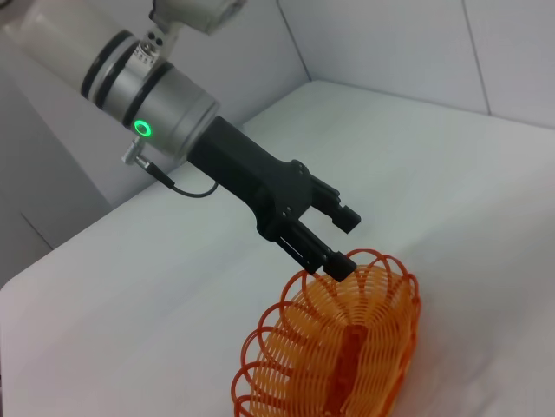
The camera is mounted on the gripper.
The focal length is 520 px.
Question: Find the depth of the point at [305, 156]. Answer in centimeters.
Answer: 67.8

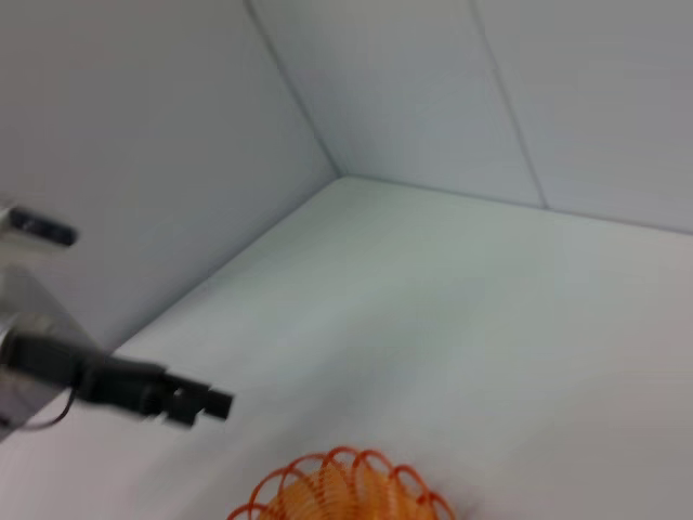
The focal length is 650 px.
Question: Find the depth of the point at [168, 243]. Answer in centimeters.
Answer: 83.3

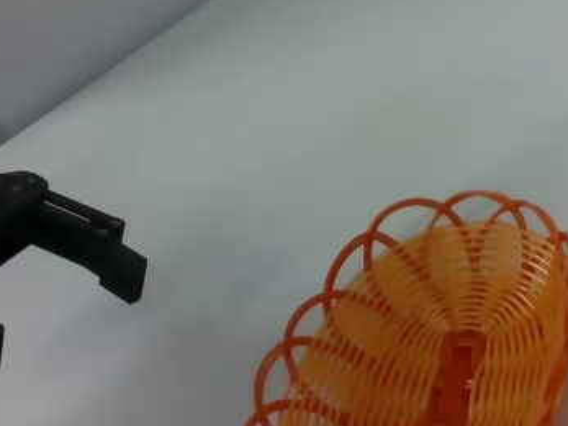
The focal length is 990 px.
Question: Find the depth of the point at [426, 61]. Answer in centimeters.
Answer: 60.8

